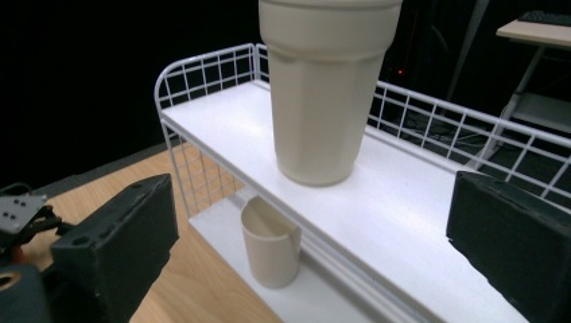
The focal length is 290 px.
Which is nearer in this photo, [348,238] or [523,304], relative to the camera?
[523,304]

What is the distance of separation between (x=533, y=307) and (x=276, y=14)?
17.1 centimetres

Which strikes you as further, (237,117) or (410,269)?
(237,117)

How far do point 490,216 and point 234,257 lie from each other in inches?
14.67

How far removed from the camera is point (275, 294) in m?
0.361

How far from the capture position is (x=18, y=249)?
15.10 inches

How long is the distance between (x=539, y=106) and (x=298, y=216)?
1902mm

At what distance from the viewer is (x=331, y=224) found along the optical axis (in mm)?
215

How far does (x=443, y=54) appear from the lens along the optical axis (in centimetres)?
192.0

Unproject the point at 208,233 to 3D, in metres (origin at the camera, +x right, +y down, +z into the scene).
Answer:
(-0.115, 0.108, 0.437)

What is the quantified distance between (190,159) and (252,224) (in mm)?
318

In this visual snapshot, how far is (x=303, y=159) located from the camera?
226 millimetres

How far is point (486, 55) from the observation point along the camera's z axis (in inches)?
70.28

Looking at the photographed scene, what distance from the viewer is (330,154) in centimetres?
22.1

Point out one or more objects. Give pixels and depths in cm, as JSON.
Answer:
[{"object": "shelf", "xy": [416, 202], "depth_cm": 23.5}, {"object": "tumbler", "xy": [326, 86], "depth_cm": 18.5}, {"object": "cup", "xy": [270, 248], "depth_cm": 30.9}]

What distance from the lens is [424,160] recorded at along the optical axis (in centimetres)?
27.9

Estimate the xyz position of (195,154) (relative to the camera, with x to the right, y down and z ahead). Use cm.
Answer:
(-19.2, -1.5, 63.0)

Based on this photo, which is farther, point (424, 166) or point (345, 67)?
point (424, 166)
